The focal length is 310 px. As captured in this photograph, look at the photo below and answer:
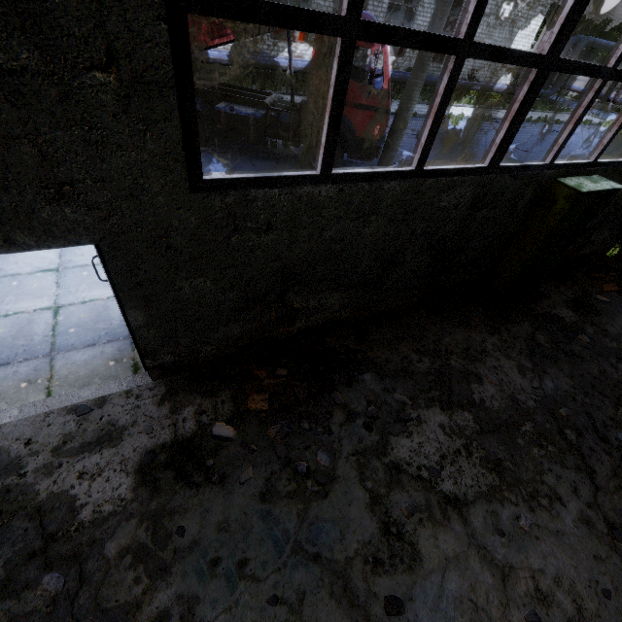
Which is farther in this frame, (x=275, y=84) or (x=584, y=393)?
(x=275, y=84)

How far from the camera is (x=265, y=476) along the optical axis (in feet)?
11.8

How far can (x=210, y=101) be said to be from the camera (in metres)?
9.62

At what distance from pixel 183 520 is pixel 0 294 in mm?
4763

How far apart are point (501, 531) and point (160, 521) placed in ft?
12.3

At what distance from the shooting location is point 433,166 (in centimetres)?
390

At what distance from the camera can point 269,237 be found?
11.3 feet

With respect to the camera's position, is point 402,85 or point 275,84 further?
point 402,85

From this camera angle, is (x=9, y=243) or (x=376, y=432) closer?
(x=9, y=243)

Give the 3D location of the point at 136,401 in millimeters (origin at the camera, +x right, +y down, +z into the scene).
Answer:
(-2248, 1171, 4008)

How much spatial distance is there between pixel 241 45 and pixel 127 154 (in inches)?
985

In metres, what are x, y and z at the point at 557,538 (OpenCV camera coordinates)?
(2.85, 2.63, 3.60)

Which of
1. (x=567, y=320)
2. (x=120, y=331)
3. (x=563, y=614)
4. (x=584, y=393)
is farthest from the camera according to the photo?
(x=567, y=320)

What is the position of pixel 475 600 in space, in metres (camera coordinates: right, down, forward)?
(1.64, 2.88, 3.10)

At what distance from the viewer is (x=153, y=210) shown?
270 centimetres

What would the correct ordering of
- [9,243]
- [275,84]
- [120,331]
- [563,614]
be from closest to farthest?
1. [9,243]
2. [563,614]
3. [120,331]
4. [275,84]

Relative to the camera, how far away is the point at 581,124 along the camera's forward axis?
2616 cm

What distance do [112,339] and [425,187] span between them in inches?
195

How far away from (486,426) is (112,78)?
5562 mm

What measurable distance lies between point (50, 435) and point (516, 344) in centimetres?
724

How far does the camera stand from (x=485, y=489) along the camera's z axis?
3.87 metres

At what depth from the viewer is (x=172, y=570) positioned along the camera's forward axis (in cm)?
293

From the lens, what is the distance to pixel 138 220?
2703 mm
